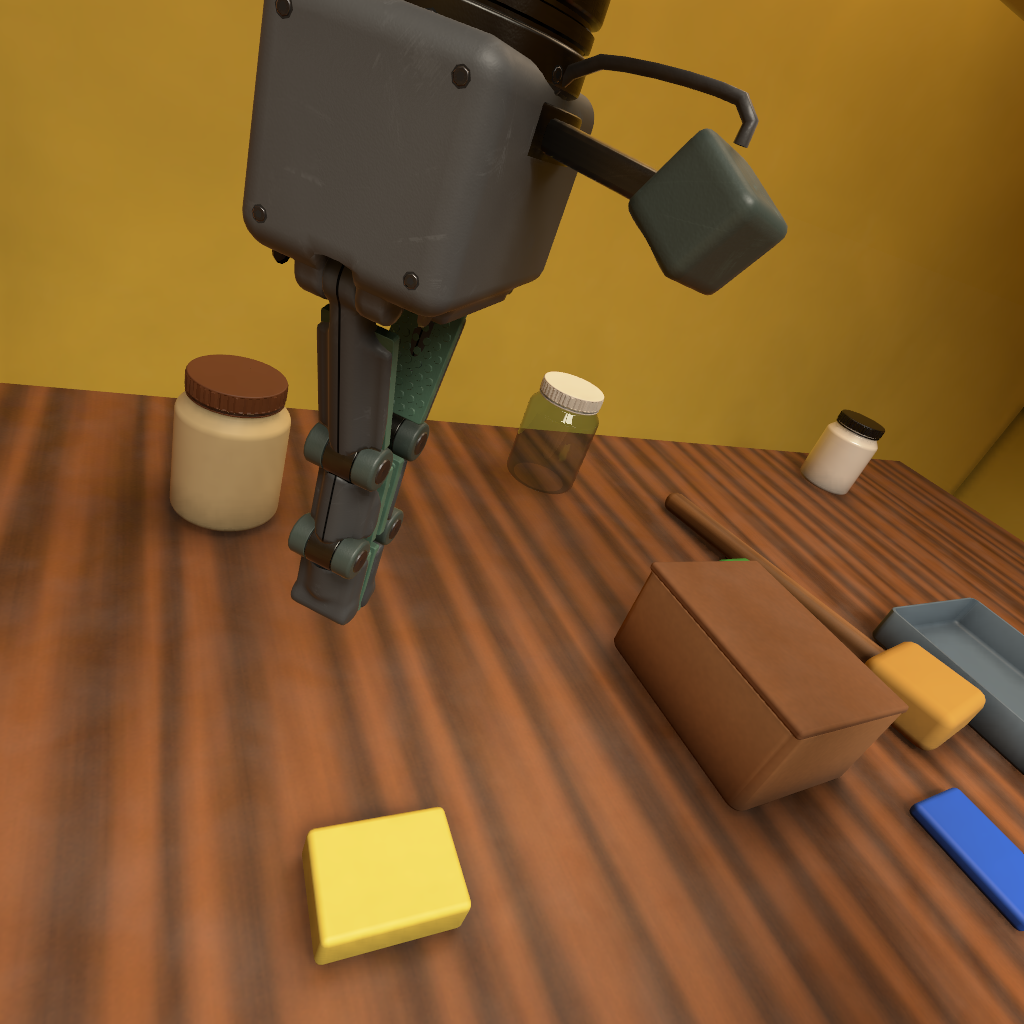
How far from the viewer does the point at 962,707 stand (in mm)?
604

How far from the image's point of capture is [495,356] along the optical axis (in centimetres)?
101.5

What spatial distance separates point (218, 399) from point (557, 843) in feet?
1.316

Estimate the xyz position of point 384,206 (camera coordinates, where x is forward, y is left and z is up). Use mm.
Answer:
(146, 29, 69)

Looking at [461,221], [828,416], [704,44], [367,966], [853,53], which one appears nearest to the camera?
[461,221]

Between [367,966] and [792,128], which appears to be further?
[792,128]

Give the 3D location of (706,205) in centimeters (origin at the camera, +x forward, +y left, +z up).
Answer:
(13.8, -4.2, 6.6)

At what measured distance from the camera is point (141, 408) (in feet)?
2.201

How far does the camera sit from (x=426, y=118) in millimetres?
135

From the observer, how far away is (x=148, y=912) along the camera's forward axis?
315mm

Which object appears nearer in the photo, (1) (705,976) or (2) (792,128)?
(1) (705,976)

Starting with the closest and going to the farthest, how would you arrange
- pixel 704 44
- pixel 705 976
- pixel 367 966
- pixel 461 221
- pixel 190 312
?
pixel 461 221
pixel 367 966
pixel 705 976
pixel 190 312
pixel 704 44

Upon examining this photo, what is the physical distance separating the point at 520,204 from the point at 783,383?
1.323 metres

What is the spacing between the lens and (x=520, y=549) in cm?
68.0

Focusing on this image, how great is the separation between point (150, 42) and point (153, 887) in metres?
0.741

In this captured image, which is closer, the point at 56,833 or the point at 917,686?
the point at 56,833

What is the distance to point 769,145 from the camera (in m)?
0.992

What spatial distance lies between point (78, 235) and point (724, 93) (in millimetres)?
792

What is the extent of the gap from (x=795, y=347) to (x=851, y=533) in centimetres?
46.5

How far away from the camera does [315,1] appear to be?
0.436ft

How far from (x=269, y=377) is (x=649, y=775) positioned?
0.439 meters

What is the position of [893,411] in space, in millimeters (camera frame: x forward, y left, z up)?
(1593, -946, 249)

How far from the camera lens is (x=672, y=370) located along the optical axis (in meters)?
1.194
